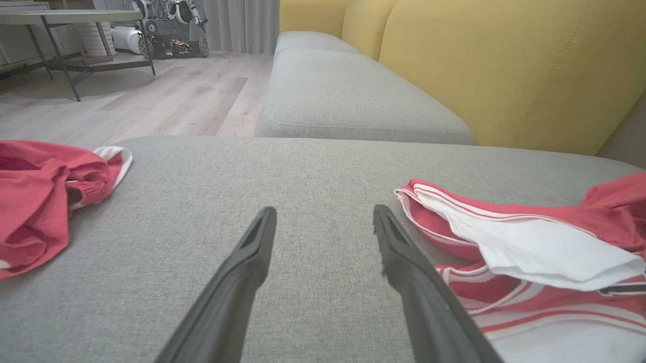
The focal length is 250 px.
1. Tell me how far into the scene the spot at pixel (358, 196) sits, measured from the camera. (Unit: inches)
~10.7 inches
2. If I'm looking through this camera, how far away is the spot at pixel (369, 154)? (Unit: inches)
~14.5 inches
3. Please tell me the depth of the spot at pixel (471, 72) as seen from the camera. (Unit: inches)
~27.5 inches
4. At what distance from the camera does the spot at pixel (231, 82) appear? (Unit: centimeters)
~200.5 centimeters
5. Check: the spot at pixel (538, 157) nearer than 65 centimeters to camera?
yes
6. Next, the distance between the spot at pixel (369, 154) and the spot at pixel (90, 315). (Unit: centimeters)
~34.0 centimeters
